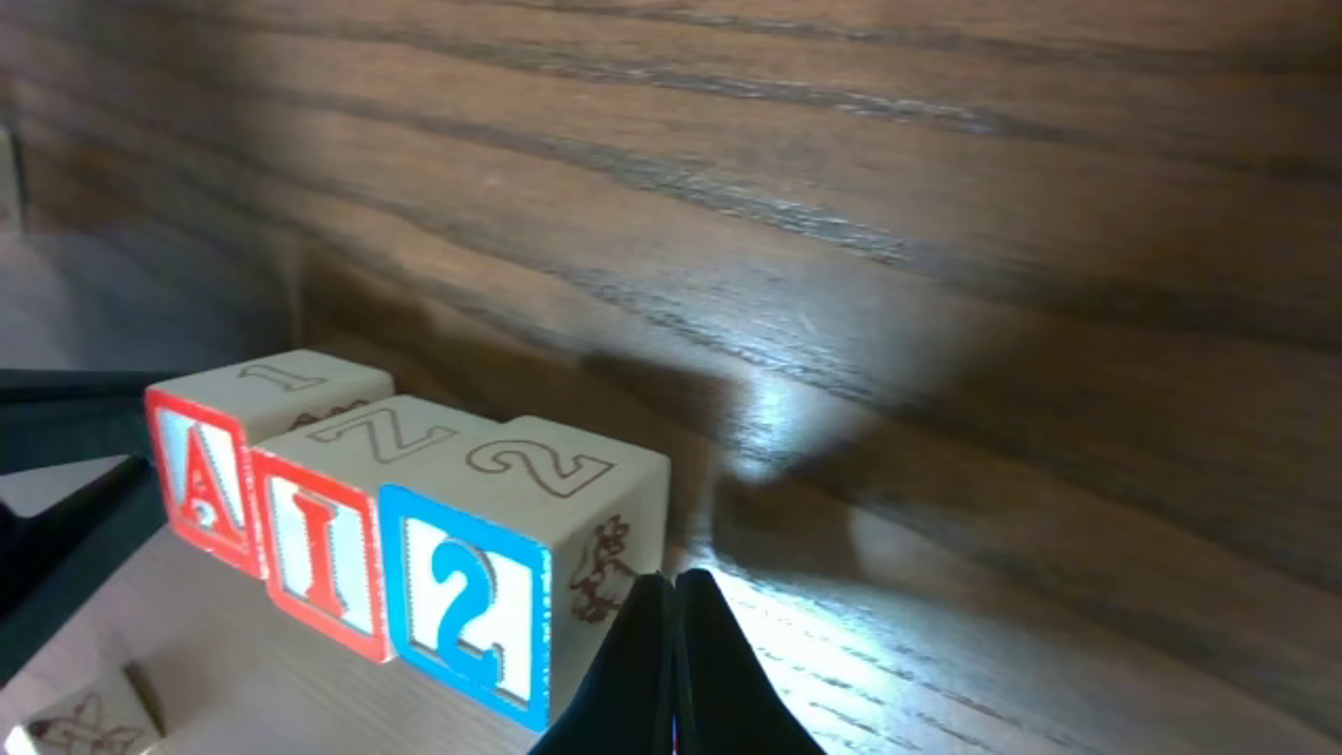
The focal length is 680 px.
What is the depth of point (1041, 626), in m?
0.084
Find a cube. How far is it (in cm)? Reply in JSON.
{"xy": [221, 410], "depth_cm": 11.0}
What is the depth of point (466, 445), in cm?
10.3
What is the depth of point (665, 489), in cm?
10.4
